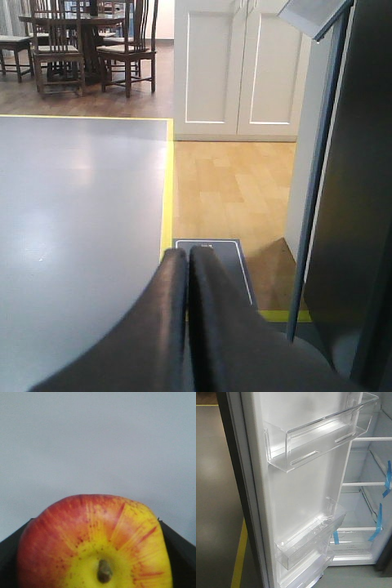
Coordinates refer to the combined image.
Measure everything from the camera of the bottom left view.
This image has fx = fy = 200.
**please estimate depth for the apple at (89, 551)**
0.078 meters

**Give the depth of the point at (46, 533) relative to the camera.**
0.080 meters

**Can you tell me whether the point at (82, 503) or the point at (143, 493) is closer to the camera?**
the point at (82, 503)

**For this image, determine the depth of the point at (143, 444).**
0.198 meters

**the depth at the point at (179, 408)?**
0.181 meters

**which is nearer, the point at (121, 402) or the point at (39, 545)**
the point at (39, 545)

